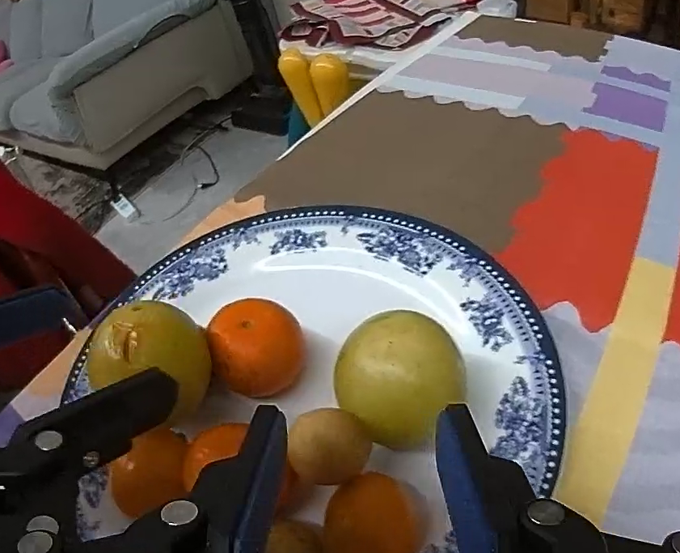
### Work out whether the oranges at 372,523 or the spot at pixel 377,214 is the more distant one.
The spot at pixel 377,214 is further.

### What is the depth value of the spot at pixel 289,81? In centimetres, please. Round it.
Its depth is about 119 cm.

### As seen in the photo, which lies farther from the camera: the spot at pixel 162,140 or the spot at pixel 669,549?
The spot at pixel 162,140 is deeper.

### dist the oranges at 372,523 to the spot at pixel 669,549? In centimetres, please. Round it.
I get 10 cm.

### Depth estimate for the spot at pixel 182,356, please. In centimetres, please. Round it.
16 cm, roughly.

